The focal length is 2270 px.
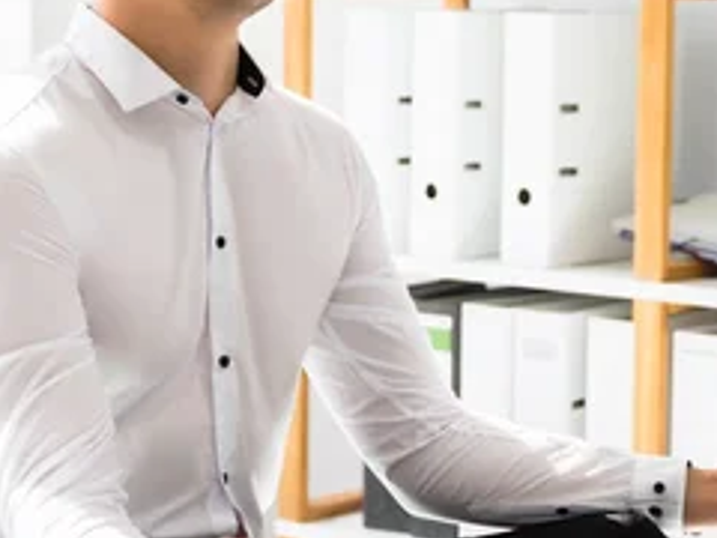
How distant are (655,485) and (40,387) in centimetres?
52

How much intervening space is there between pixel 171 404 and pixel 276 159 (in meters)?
0.24

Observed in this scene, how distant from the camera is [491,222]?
2.71 metres

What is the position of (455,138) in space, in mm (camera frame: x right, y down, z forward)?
(114, -153, 2667)

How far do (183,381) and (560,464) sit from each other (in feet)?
1.05

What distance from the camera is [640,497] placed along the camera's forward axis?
185 cm

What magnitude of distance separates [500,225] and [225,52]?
871 millimetres

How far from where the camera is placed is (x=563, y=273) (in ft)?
8.48

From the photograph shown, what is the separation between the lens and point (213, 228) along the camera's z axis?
1878 millimetres

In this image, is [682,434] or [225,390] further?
[682,434]

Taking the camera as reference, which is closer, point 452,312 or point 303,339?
point 303,339

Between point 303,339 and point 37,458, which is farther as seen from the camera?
point 303,339

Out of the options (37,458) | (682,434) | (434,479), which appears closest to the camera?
(37,458)

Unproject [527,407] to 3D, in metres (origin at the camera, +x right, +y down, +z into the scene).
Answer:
(0.20, 0.16, 2.66)

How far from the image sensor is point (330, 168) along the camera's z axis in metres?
2.00

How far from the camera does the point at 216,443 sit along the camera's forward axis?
1887 millimetres

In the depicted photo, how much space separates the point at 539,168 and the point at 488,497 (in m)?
0.76

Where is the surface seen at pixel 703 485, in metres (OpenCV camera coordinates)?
(0.28, 0.18, 1.85)

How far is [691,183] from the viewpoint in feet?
9.29

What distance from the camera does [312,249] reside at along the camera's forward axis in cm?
196

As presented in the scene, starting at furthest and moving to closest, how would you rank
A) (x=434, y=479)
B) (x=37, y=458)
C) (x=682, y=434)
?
(x=682, y=434) > (x=434, y=479) > (x=37, y=458)

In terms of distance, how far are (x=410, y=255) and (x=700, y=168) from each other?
39 centimetres

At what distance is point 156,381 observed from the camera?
186 cm
